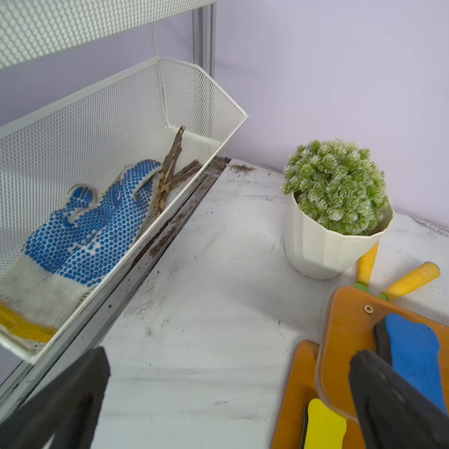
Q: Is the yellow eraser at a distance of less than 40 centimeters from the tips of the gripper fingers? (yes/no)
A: Yes.
